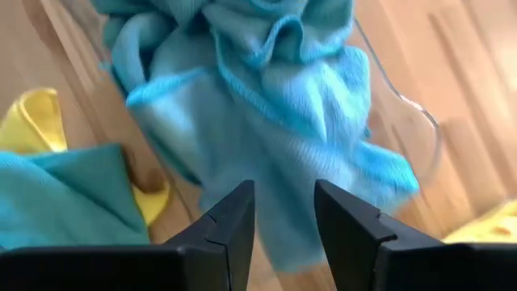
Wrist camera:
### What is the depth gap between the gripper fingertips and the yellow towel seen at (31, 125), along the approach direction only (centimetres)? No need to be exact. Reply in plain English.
Measured along the approach axis, the fingertips are short of the yellow towel seen at (31, 125) by 12 centimetres.

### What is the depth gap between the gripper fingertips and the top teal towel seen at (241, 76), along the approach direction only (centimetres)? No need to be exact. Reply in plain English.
Measured along the approach axis, the fingertips are short of the top teal towel seen at (241, 76) by 5 centimetres.

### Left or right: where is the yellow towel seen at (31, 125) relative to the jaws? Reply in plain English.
Compared with the jaws, the yellow towel seen at (31, 125) is off to the left.

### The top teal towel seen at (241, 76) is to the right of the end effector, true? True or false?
false

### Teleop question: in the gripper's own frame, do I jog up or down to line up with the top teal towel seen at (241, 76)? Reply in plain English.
In the gripper frame, pointing straight at the top teal towel seen at (241, 76) requires the gripper to move up.

